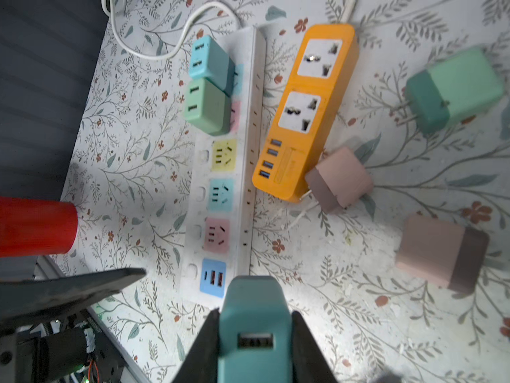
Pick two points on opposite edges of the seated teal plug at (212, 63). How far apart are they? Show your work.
Actual span ≈ 4.8 cm
Endpoints: (191, 53), (233, 73)
Span in the image = √((233 - 191)² + (73 - 53)²) = 47 px
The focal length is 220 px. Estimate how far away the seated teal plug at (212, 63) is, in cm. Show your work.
Distance = focal length × actual span / span in the image = 220 × 4.8 / 47 = 22.5 cm
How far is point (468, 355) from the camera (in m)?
0.160
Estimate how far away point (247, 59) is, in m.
0.256
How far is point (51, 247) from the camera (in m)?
0.445
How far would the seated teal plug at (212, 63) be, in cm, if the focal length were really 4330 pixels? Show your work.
Distance = focal length × actual span / span in the image = 4330 × 4.8 / 47 = 442.2 cm
